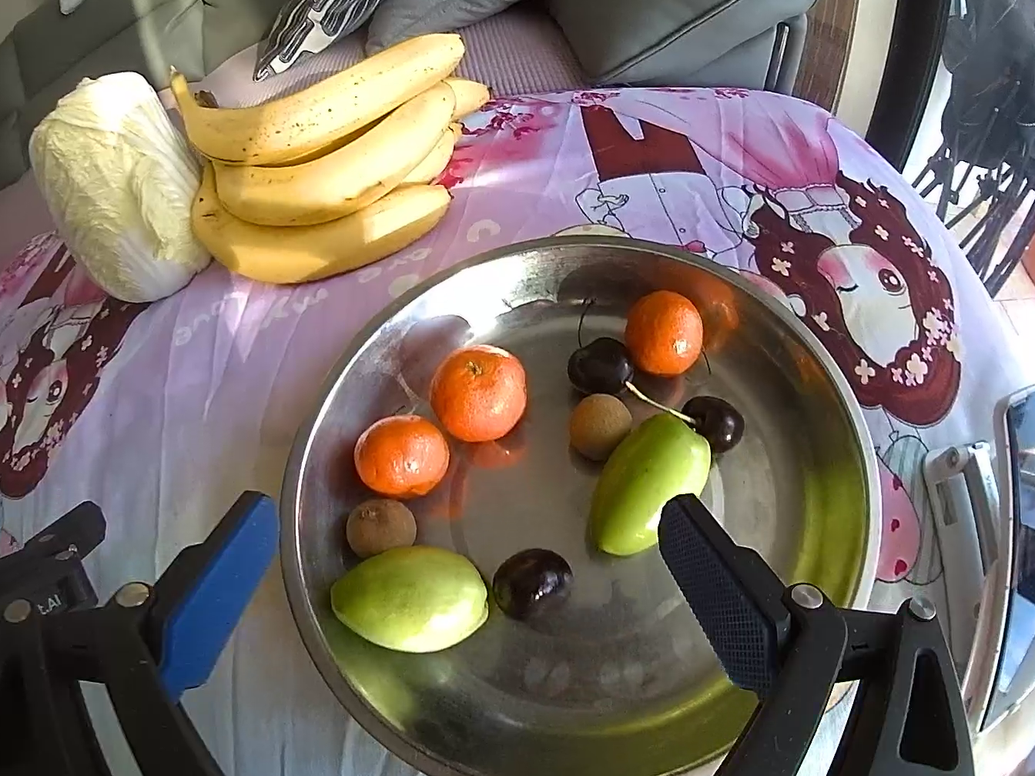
the orange @ (479, 393) grasp width ... 38 millimetres
front-most of the pale cabbage @ (115, 171), the steel bowl @ (607, 703) ... The steel bowl
estimated depth of the green mango @ (663, 459) ... 151 millimetres
